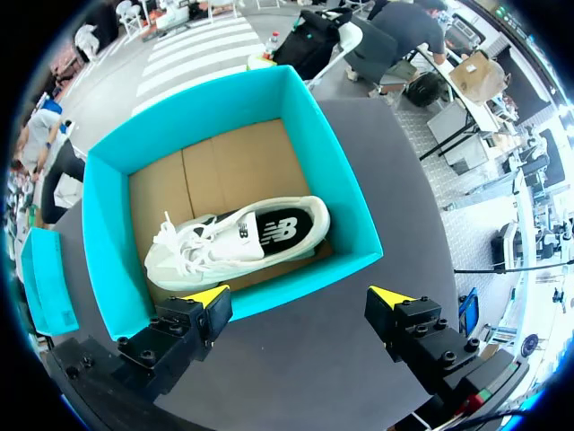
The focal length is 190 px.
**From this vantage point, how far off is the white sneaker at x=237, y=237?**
around 20.2 cm

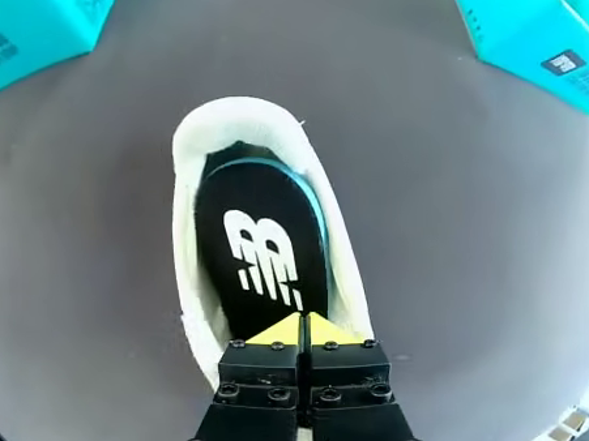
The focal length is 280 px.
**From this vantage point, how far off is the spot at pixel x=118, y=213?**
around 18.4 cm

